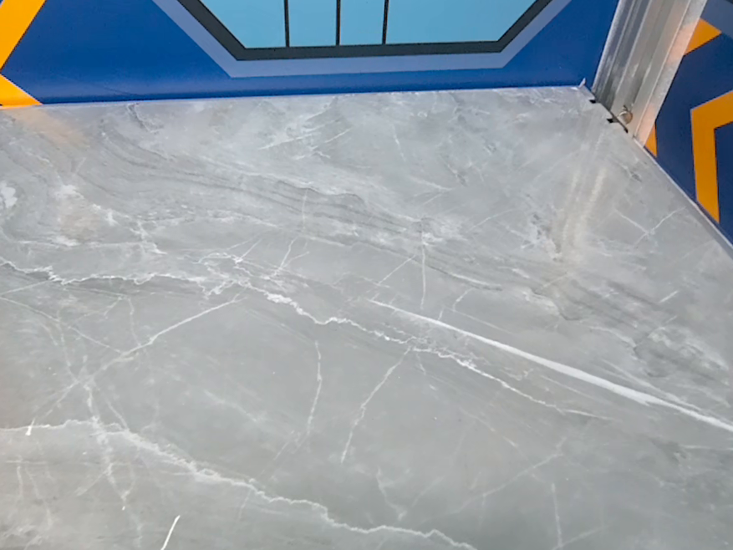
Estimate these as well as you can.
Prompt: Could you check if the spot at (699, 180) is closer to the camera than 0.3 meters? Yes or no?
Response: no

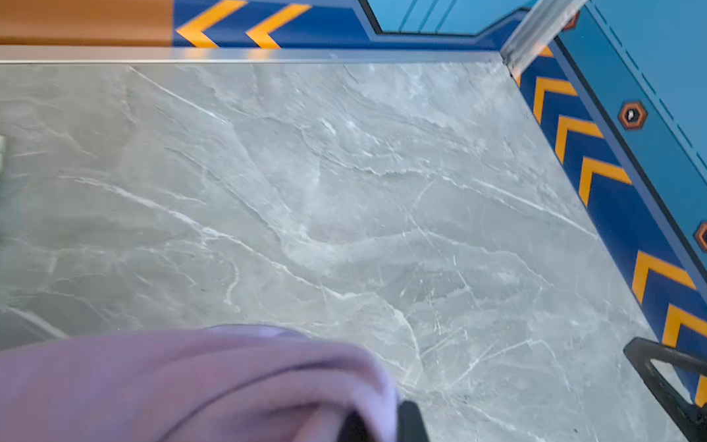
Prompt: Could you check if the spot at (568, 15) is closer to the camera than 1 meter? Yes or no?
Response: yes

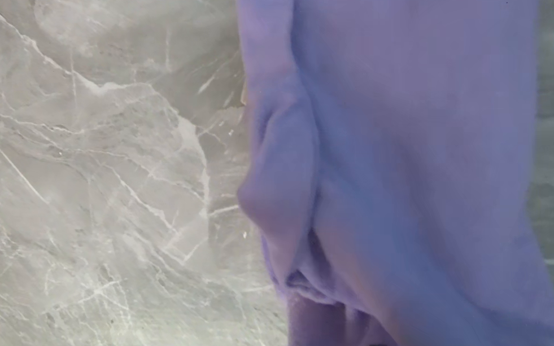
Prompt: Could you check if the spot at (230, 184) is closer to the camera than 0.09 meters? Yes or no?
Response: no

